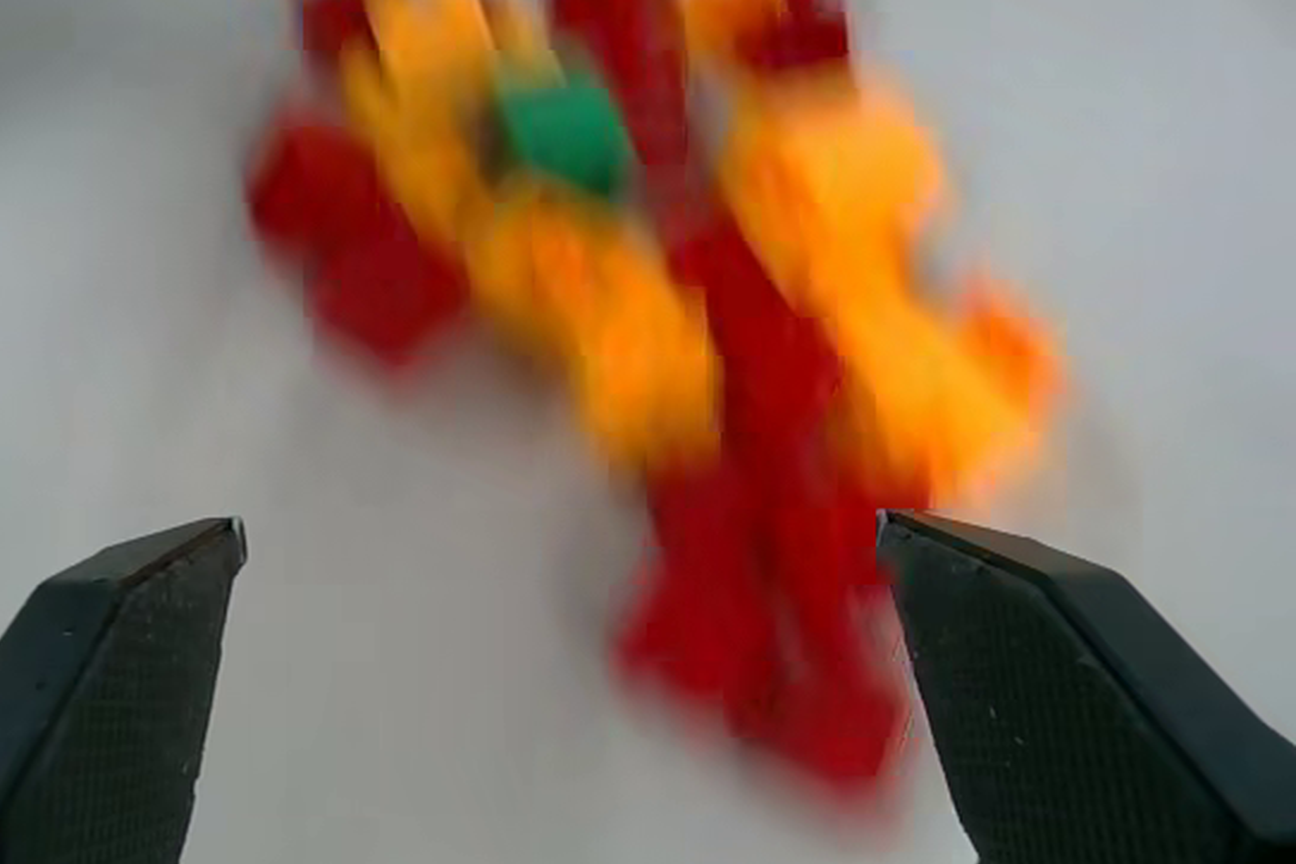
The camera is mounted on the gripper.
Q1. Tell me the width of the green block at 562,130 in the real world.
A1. 3.1 cm.

